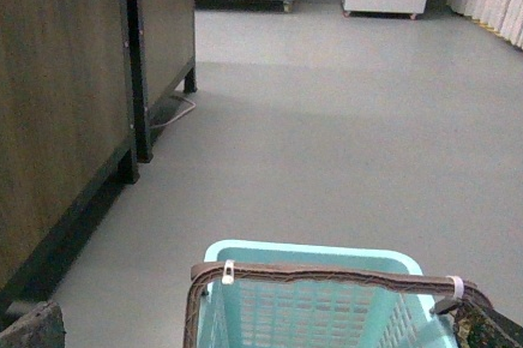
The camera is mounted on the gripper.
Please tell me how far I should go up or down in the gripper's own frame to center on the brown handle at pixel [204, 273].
It's 0.208 m down in the gripper's frame.

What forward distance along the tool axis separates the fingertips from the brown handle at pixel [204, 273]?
It's 0.289 m.

